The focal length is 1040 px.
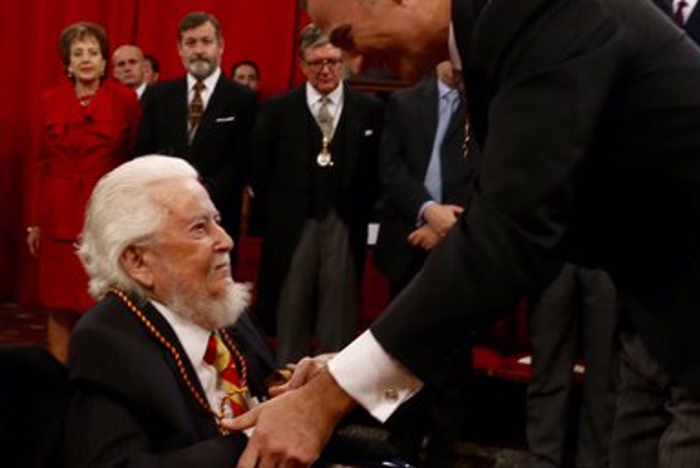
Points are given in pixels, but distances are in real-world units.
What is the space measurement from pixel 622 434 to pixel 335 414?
0.49 meters

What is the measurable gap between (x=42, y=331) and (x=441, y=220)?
3118mm

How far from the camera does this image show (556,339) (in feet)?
11.9

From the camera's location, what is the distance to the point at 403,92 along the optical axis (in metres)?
3.87

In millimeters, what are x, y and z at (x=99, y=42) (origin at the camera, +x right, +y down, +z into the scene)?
(-1041, -794, 4253)

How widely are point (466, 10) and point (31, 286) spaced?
5.78 meters

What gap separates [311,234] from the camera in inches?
156

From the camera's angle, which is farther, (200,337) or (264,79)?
(264,79)

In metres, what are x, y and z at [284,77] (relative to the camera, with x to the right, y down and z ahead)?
(-0.40, -0.96, 6.33)

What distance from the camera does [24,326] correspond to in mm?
5926

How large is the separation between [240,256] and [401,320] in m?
4.13

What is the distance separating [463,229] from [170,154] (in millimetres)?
3052

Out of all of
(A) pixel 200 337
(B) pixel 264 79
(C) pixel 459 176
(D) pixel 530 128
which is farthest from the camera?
(B) pixel 264 79

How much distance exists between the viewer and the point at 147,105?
429 cm

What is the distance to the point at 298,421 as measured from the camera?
1.31m

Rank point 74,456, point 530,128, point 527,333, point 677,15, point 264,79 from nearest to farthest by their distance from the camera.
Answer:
point 530,128
point 74,456
point 527,333
point 677,15
point 264,79

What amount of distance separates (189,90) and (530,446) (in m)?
1.98

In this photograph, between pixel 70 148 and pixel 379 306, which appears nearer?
pixel 70 148

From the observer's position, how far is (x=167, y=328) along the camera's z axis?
5.83 ft

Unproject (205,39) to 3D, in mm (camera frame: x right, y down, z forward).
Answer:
(-609, -821, 4333)

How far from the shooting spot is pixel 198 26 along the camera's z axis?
4327 mm

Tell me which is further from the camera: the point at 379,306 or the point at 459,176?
the point at 379,306

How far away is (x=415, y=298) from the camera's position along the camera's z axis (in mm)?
1250
